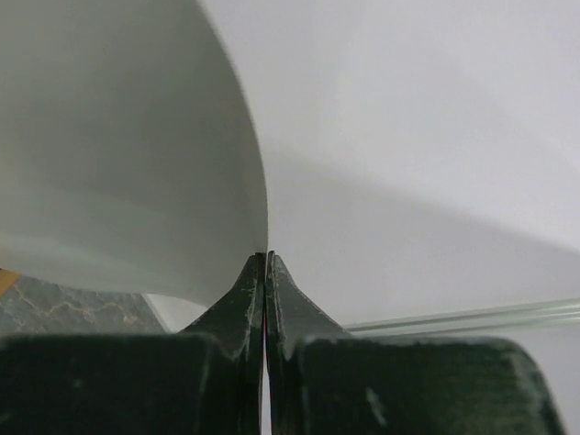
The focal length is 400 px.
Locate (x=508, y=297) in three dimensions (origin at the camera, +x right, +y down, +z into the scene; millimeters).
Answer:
(357, 131, 664)

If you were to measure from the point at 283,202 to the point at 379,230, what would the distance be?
15.8 centimetres

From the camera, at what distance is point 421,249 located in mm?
638

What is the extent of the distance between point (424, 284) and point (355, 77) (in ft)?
1.19

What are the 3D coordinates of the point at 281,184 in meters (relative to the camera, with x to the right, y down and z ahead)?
(-0.014, -0.050, 0.614)

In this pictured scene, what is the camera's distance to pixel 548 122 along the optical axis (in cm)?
50.9

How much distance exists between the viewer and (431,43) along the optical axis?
477mm

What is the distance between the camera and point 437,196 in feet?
1.92

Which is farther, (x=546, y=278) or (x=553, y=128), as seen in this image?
(x=546, y=278)

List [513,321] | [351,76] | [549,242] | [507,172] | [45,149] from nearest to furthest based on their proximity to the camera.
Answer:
[45,149], [351,76], [507,172], [549,242], [513,321]

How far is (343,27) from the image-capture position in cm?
48.2

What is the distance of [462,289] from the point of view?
668 mm

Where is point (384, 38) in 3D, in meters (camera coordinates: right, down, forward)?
(0.112, -0.216, 0.481)

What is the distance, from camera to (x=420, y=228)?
618 millimetres

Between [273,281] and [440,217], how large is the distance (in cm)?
54.1

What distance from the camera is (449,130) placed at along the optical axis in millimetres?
530

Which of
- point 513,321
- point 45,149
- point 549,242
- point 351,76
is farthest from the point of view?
point 513,321

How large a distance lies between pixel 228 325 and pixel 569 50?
548 millimetres

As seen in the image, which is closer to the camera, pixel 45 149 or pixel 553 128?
pixel 45 149

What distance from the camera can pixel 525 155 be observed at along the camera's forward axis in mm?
535

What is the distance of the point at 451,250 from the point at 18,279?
625mm

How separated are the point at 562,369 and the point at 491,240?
294 millimetres

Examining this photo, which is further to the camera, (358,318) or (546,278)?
(358,318)
